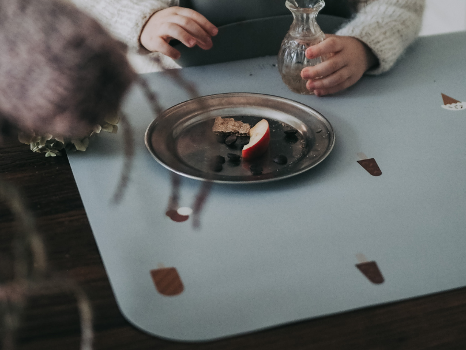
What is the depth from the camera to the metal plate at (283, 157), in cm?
78.0
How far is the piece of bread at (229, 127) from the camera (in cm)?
78.5
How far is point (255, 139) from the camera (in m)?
0.747
